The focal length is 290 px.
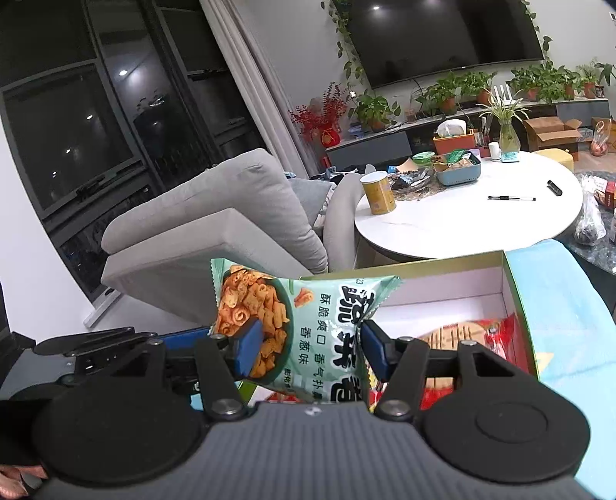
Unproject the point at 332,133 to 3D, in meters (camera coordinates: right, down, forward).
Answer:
(0.181, -1.015, 2.213)

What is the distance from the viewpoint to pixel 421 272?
0.329 metres

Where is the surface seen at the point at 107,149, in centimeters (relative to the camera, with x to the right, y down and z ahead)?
(-96.4, -50.7, 104.0)

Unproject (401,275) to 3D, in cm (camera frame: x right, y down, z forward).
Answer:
(11.2, 2.4, 34.0)

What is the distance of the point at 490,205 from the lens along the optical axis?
0.646m

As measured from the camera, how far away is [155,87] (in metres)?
1.345

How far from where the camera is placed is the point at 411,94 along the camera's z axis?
1.947 m

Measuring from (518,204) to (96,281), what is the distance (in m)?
1.484

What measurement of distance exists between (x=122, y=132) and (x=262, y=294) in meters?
1.446

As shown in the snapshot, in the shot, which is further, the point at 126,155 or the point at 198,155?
the point at 198,155

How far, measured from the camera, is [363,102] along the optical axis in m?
1.975

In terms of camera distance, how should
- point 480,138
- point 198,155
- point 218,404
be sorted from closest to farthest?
point 218,404 → point 480,138 → point 198,155

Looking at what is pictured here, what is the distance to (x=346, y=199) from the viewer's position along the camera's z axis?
880 mm

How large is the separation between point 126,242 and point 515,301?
0.787m

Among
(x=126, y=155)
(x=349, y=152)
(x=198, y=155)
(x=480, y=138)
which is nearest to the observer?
(x=480, y=138)

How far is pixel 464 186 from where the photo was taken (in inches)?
31.02

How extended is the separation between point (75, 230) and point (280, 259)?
0.958 m

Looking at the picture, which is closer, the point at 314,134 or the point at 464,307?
the point at 464,307

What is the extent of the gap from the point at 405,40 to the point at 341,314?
2393mm

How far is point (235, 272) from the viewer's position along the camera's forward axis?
0.178 metres

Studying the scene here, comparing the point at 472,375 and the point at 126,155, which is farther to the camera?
the point at 126,155

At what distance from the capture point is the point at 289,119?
220.0 cm

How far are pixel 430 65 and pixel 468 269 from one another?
2203mm
